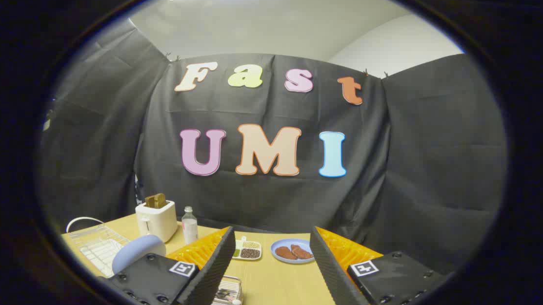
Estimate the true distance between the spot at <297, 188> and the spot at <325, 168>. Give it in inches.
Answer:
Best guess: 8.2 inches.
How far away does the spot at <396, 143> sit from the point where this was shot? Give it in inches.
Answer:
Around 32.8 inches.
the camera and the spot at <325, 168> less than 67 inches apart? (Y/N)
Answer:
Y
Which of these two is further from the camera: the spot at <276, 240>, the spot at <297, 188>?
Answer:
The spot at <297, 188>, I'd say.
